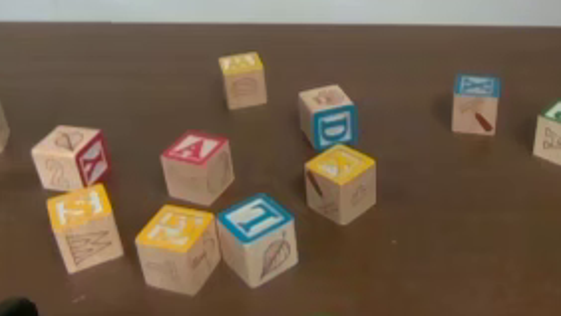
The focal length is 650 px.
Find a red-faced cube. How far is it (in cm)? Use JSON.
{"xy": [195, 158], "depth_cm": 38.9}
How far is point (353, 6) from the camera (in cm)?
62.8
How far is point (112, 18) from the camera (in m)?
0.656
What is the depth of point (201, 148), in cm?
39.6
